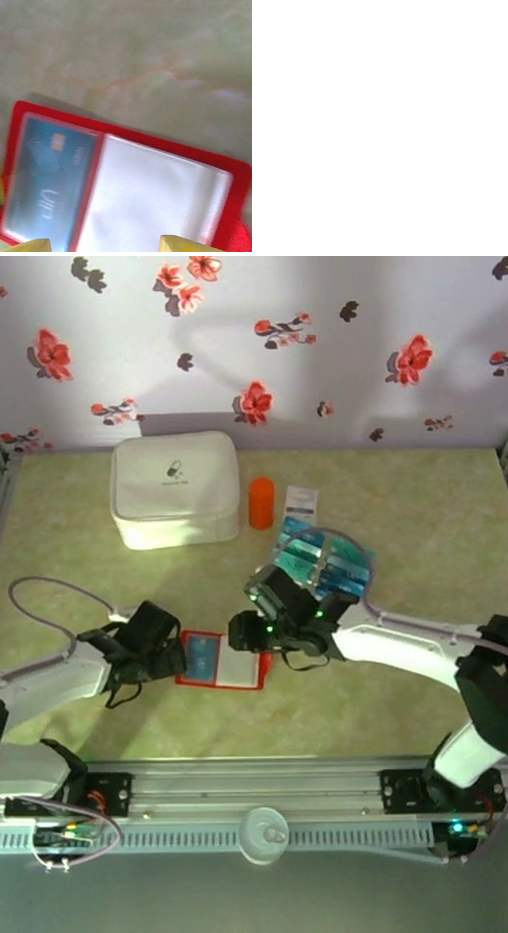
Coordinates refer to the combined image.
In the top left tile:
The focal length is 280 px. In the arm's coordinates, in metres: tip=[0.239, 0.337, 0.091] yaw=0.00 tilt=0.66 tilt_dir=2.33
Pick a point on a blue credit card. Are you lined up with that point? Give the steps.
Blue credit card: at (47, 178)
Spot straight below the gripper: (166, 208)
Offset right in the picture ≈ -0.086 m
Offset up in the picture ≈ 0.016 m
Picture right, in the arm's axes = (cos(yaw), sin(yaw)) = (cos(0.00), sin(0.00)) = (1.000, 0.000)
Picture up, in the arm's axes = (-sin(yaw), cos(yaw)) = (0.000, 1.000)
Move = offset right × picture right + offset up × picture up = -0.086 × (1.000, 0.000) + 0.016 × (0.000, 1.000) = (-0.086, 0.016) m
New position = tip + move = (0.239, 0.337) + (-0.086, 0.016) = (0.153, 0.353) m
Length of the move = √((-0.086)² + 0.016²) = 0.087 m
Lined up (within 0.02 m)? 0.087 ≥ 0.02, so no
